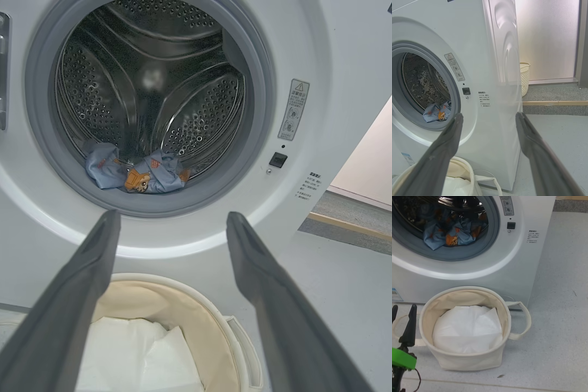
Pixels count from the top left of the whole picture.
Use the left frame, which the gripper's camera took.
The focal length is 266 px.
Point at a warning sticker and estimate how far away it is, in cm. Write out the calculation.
Location: (295, 109)
Endpoints: (286, 140), (301, 81)
Apparent span = √((301 - 286)² + (140 - 81)²) = 61 px
Physical span ≈ 8.2 cm
Distance from the camera = focal length · physical span / apparent span = 266 · 8.2 / 61 = 35.8 cm
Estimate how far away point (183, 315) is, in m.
0.503
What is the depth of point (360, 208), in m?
1.438
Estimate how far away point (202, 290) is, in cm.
52.4
